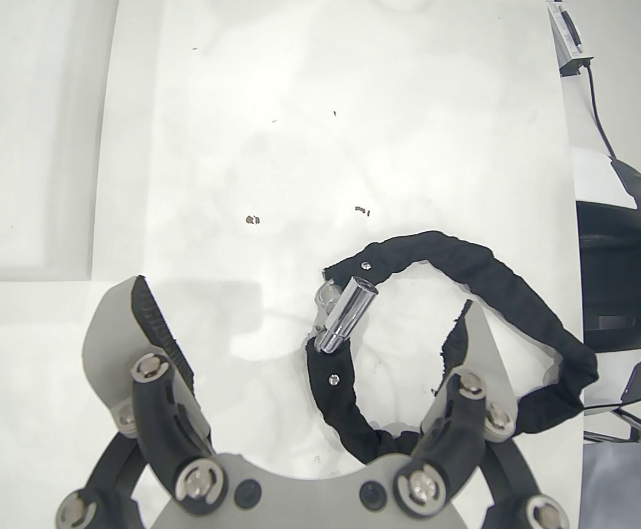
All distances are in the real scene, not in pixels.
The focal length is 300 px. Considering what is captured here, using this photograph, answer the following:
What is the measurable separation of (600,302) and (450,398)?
0.765m

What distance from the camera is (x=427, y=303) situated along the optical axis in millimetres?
224

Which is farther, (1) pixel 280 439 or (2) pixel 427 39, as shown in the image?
(2) pixel 427 39

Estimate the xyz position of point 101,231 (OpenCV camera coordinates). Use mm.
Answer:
(-142, -22, 185)

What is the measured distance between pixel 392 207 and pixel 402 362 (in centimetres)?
11.7

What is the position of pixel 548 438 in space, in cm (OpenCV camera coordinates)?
(19.1, 14.4, 22.9)

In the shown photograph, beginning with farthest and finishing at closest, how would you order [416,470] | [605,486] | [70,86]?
[605,486] > [70,86] > [416,470]

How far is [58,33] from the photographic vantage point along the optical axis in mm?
162

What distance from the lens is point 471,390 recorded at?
0.081 m

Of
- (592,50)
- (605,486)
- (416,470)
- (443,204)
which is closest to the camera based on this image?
(416,470)

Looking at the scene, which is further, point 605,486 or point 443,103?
point 605,486

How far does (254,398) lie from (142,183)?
0.161 metres

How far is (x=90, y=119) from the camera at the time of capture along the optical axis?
0.182 metres

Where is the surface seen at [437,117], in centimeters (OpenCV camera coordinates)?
(9.6, -12.2, 25.1)

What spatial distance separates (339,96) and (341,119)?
0.019m

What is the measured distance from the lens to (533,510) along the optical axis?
0.058 m

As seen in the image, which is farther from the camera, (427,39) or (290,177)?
(427,39)

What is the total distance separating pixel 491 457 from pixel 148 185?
0.744ft

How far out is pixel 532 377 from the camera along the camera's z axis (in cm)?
23.4

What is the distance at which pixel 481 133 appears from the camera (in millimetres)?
258

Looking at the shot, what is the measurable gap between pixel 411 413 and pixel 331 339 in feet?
0.306

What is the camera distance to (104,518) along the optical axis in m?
0.056

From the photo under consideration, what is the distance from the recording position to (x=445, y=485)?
6.0cm
